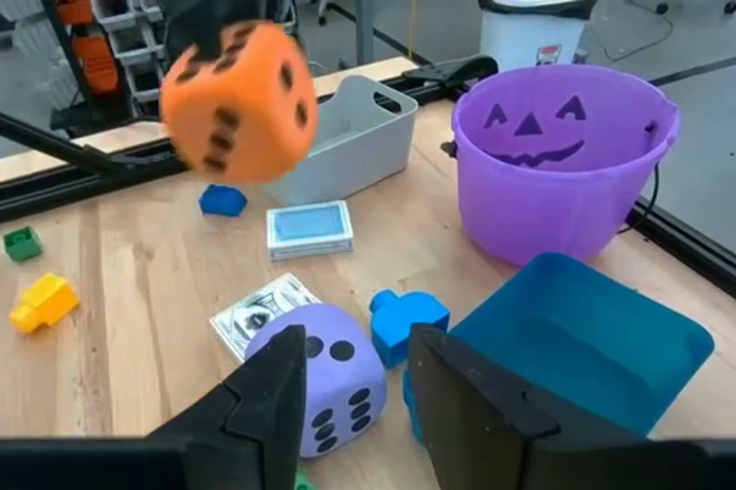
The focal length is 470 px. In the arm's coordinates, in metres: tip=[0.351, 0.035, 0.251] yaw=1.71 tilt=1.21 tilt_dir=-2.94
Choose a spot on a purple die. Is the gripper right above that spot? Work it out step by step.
Purple die: at (330, 378)
Where the gripper would land: below the picture
Gap right in the picture ≈ -0.025 m
Gap up in the picture ≈ 0.104 m
Picture right, in the arm's axes = (cos(yaw), sin(yaw)) = (cos(1.71), sin(1.71)) = (-0.139, 0.990)
Picture up, in the arm's axes = (-sin(yaw), cos(yaw)) = (-0.990, -0.139)
Move = gap right · picture right + gap up · picture up = -0.025 · (-0.139, 0.990) + 0.104 · (-0.990, -0.139) = (-0.099, -0.039) m
New position = tip + move = (0.351, 0.035) + (-0.099, -0.039) = (0.252, -0.004) m
Length of the move = √((-0.099)² + (-0.039)²) = 0.106 m
Lined up (within 0.02 m)? 0.106 ≥ 0.02, so no
